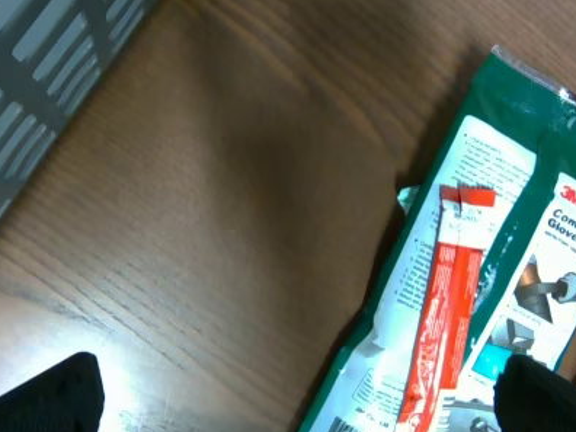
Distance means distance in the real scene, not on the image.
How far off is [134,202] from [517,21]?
0.285 metres

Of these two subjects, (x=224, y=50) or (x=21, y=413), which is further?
(x=224, y=50)

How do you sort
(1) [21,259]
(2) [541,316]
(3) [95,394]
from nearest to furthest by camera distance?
1. (3) [95,394]
2. (1) [21,259]
3. (2) [541,316]

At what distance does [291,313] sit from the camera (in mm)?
287

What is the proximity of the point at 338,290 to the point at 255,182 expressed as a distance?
84 millimetres

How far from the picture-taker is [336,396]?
27.5cm

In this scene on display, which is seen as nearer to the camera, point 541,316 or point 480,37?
point 541,316

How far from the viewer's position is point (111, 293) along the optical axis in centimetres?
26.6

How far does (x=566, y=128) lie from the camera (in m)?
0.275

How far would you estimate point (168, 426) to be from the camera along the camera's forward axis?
270 mm

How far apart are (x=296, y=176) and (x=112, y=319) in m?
0.134

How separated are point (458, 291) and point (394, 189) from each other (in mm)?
75

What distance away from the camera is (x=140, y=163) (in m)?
0.271

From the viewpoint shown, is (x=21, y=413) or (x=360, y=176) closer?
(x=21, y=413)

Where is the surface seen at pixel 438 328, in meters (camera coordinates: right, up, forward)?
(0.085, -0.063, 0.267)

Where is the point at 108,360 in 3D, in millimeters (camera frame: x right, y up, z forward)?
(-100, -80, 265)

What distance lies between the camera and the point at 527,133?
0.890 ft

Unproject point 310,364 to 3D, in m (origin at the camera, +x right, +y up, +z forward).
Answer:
(0.014, -0.090, 0.288)

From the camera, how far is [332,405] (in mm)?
275

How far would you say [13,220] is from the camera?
257 mm

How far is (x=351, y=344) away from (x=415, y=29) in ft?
0.677

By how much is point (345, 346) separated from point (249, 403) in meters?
0.066

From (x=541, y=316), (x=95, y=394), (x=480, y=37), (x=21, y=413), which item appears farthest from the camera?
(x=480, y=37)
